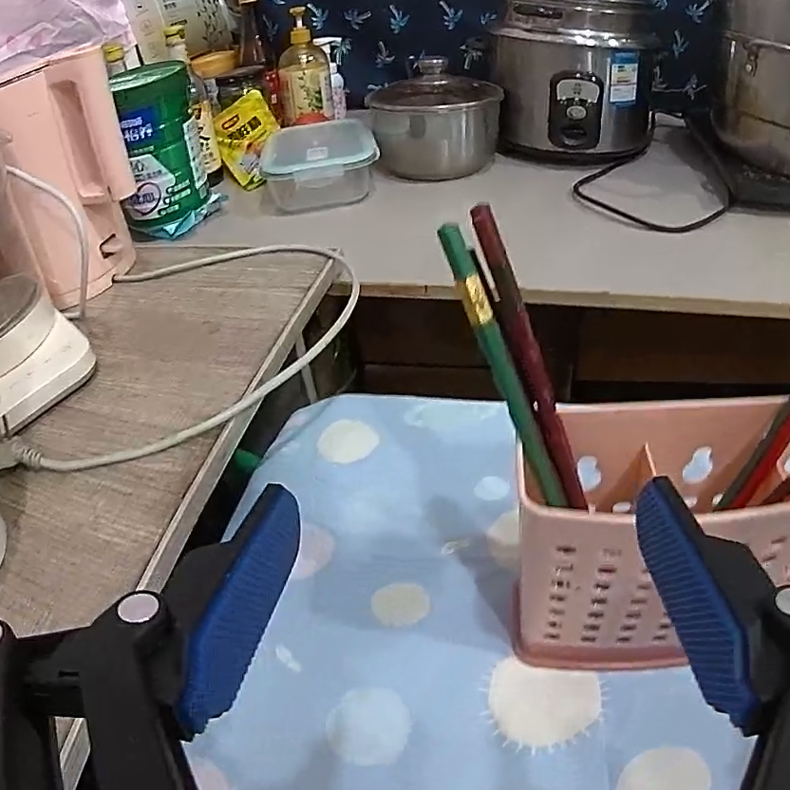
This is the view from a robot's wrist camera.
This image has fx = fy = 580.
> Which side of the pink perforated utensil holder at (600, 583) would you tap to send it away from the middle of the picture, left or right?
left
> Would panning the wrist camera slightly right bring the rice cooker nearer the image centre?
yes
